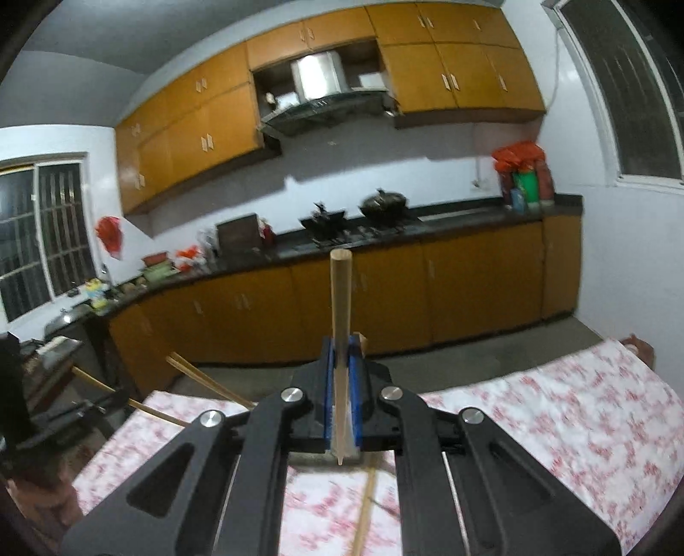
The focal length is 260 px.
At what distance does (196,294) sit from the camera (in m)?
1.679

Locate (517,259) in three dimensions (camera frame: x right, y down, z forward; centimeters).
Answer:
(105.5, -11.5, 130.6)

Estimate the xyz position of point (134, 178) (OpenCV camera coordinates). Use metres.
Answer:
(-1.868, -0.917, 1.707)

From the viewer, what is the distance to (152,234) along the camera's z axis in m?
2.260

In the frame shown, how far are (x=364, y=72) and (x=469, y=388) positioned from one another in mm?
2166

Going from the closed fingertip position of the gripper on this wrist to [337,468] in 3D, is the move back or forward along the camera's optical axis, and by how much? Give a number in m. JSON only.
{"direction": "forward", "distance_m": 0.199}

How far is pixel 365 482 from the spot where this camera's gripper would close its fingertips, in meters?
0.308

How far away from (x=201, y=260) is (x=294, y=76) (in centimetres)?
171.2

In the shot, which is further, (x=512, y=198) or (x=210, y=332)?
(x=210, y=332)

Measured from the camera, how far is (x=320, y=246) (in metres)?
1.541

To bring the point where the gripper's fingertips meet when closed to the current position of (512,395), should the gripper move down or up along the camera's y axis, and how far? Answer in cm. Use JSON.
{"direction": "down", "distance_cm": 17.8}

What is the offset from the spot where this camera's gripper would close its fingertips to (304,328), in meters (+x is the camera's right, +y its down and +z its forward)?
(-0.225, 0.271, 1.495)

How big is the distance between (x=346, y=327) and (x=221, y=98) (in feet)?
6.802

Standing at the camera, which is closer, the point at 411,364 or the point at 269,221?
the point at 411,364

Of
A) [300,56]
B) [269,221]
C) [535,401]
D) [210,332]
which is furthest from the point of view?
[269,221]

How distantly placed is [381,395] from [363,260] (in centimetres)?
138.3

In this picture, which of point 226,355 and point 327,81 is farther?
point 226,355

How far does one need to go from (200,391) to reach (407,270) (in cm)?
163.8

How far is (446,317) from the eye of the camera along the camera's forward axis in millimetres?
1478

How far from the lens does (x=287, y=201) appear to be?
198.1 cm

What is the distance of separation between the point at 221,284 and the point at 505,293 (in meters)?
1.814

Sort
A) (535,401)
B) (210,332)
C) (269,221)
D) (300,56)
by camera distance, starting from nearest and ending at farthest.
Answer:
(535,401)
(300,56)
(210,332)
(269,221)

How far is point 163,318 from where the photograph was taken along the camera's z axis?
67.31 inches

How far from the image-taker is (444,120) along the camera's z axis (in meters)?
1.544

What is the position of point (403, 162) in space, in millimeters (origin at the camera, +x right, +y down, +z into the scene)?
(470, -863, 1777)

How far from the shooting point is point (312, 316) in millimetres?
1591

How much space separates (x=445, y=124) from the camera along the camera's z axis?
1.629 metres
